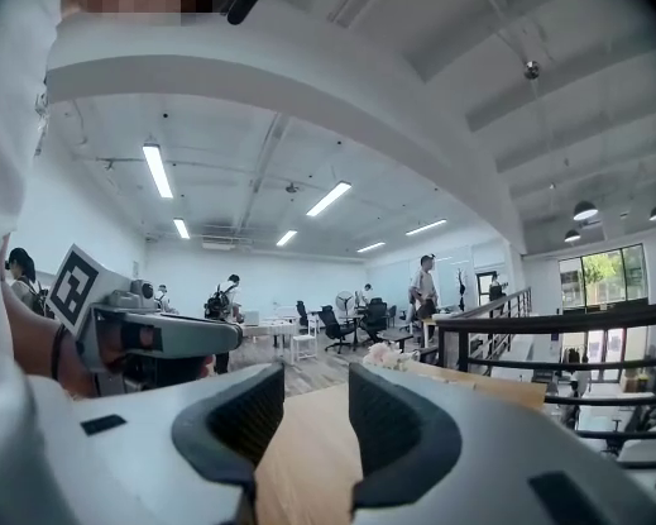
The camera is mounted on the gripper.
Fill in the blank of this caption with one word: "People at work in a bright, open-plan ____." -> Office
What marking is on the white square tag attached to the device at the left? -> A black square, barcode-like pattern
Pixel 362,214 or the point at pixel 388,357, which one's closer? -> the point at pixel 388,357
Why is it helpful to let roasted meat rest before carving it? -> Resting helps the meat hold on to its juices, so less runs out when it is cut.
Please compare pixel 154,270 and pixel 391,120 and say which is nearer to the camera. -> pixel 391,120
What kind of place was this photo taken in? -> It was taken in a bright, open indoor workspace with white walls, desks and office chairs.
